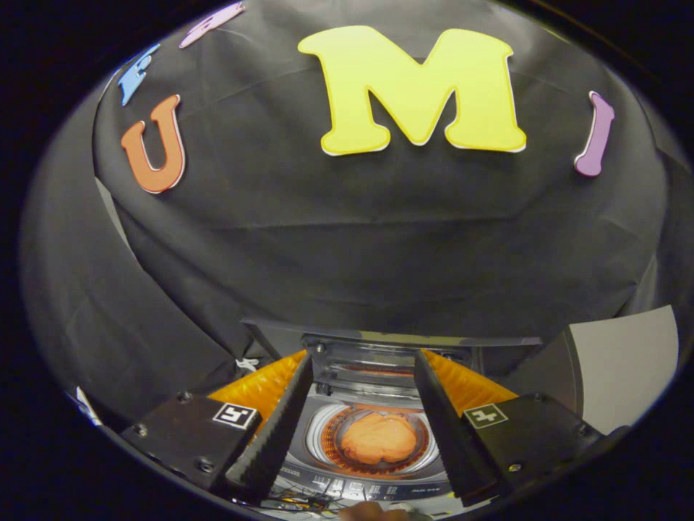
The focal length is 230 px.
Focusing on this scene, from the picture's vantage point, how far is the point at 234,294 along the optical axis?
0.768 metres

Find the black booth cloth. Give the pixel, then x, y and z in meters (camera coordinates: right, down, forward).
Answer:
(375, 239), at (0.062, -0.054, 0.506)

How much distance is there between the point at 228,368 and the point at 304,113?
126.8cm

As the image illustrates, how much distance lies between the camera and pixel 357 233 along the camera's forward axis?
0.503 m

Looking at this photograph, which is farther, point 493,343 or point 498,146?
point 498,146

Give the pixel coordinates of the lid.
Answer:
[371,362]

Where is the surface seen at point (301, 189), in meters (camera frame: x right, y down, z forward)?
(-0.093, -0.163, 0.447)

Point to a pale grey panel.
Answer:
(621, 362)

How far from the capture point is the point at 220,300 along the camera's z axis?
0.818 metres

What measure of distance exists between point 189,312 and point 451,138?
109.3cm

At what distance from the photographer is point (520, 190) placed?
354 mm

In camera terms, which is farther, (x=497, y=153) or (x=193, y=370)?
(x=193, y=370)

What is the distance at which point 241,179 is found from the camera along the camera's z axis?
44.3cm

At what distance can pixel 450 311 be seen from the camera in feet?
2.150

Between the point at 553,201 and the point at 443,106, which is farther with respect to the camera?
the point at 553,201

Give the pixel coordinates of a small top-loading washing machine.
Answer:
(375, 486)

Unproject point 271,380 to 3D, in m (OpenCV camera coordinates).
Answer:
(-0.043, 0.074, 0.106)

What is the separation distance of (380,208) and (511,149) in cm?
29.9

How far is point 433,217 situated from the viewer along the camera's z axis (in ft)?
1.454

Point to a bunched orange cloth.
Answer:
(379, 438)

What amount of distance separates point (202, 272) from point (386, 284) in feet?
2.053

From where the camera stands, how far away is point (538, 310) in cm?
59.5
